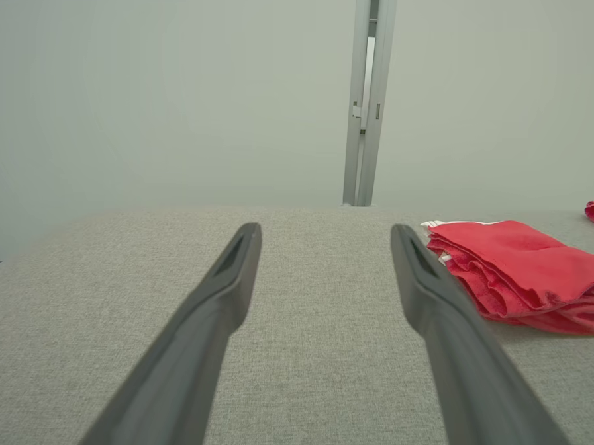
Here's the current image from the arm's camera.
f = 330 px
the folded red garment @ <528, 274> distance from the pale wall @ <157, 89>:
0.788m
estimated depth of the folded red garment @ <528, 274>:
0.261m
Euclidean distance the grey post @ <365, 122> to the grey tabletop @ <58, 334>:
0.704m
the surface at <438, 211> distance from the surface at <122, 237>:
0.476m
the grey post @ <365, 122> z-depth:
0.774m
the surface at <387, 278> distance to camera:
0.340m
